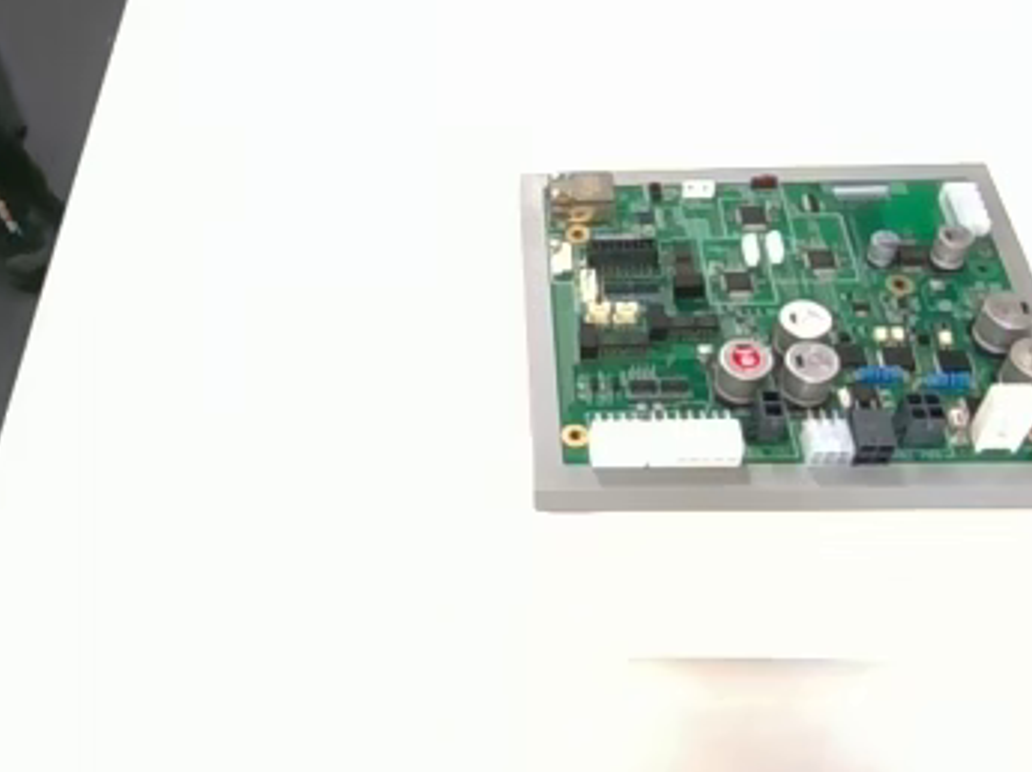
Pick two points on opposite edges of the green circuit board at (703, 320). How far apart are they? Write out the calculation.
Actual span ~ 16.0 cm
Edge pixels: (554, 319), (978, 322)
Span in the image = sqrt((978 - 554)**2 + (322 - 319)**2) = 424 px
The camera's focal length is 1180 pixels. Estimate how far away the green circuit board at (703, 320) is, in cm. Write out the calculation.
Depth = focal length * actual span / span in the image = 1180 * 16.0 / 424 = 44.5 cm
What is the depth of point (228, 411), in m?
0.632
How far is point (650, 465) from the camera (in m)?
0.413
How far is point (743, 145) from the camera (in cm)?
73.1
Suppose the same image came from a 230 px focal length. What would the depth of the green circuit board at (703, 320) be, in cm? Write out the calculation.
Depth = focal length * actual span / span in the image = 230 * 16.0 / 424 = 8.7 cm
